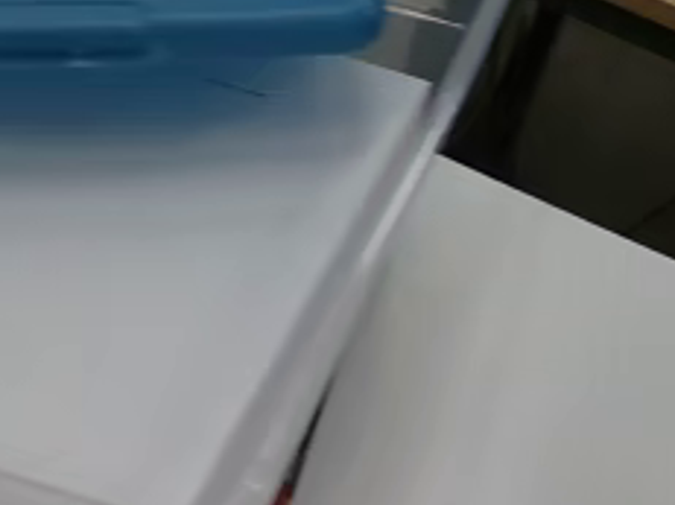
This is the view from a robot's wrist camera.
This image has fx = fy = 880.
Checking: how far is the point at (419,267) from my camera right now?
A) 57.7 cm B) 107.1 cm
A

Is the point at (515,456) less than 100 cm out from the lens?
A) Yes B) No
A

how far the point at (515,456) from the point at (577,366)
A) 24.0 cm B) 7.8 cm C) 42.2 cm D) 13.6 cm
B

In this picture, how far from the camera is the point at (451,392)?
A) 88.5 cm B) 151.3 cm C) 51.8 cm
C

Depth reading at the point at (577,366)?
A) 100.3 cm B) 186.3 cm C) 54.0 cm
C

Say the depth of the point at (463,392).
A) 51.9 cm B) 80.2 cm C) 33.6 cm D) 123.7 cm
A

